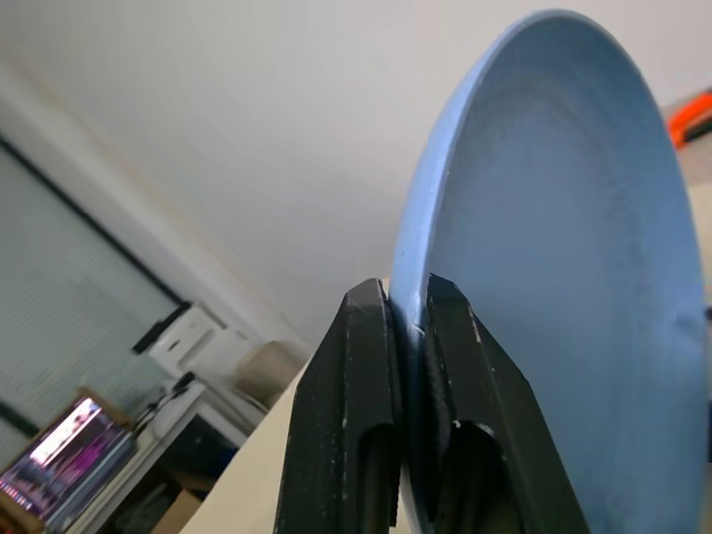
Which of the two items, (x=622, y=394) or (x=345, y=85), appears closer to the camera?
(x=622, y=394)

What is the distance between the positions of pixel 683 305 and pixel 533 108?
0.12 meters

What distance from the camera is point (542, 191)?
15.6 cm

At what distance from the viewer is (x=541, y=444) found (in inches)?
2.37

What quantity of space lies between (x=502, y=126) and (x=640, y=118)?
81 millimetres

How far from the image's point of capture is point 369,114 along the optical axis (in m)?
0.80

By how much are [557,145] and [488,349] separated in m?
0.12

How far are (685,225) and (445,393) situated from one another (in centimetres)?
18.6

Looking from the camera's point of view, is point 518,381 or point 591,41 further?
point 591,41

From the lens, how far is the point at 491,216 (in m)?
0.14

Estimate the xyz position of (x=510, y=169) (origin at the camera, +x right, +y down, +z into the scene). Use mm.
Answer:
(52, -31, 142)

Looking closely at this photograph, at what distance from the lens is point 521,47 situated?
12.0 centimetres

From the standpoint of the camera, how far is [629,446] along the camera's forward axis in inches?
6.57

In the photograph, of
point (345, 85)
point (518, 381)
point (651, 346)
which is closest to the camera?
point (518, 381)

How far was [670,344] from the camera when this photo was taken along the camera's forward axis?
18.8cm

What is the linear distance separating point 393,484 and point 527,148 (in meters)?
0.12

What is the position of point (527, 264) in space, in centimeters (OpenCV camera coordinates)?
(6.0, -0.1, 14.9)

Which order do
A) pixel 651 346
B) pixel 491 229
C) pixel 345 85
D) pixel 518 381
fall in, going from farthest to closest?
pixel 345 85 → pixel 651 346 → pixel 491 229 → pixel 518 381

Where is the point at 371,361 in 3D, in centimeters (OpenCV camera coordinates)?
(0.3, 1.4, 6.6)

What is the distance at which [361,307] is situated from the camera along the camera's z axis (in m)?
0.07

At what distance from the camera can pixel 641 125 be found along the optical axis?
0.575ft

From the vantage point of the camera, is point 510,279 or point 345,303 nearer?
point 345,303

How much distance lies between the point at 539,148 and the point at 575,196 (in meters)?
0.03
